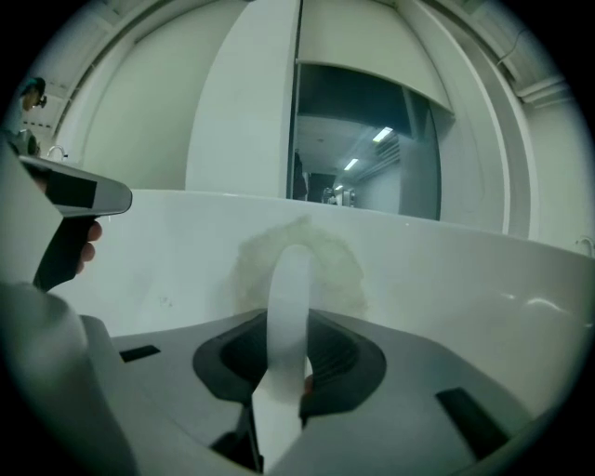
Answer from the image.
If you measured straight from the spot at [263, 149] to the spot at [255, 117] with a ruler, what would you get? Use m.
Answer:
0.08 metres
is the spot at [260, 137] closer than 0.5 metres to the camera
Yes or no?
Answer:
Yes
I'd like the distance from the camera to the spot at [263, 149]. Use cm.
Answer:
25 centimetres
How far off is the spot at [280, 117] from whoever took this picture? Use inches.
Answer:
9 inches
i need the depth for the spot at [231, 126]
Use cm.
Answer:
24 centimetres
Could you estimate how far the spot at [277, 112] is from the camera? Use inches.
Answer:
9 inches
